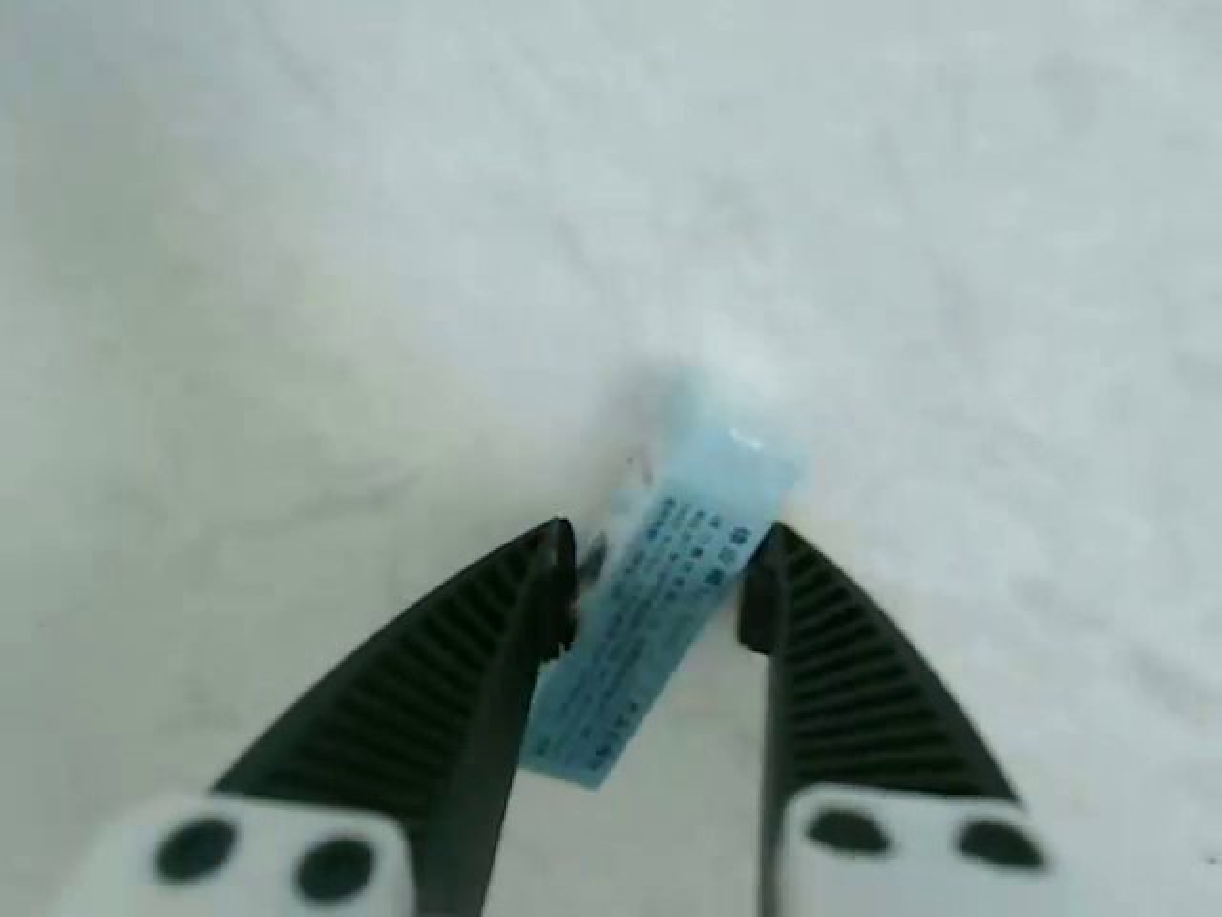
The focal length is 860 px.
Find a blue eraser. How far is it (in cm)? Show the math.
Pixel: (694, 511)
Opposite edges: (578, 551), (697, 631)
Size in the image = √((697 - 578)² + (631 - 551)²) = 143 px
True size ≈ 2.2 cm
Distance = focal length × true size / size in the image = 860 × 2.2 / 143 = 13.2 cm
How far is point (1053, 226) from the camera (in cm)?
12.2
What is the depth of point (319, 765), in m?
0.090
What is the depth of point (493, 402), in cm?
14.2
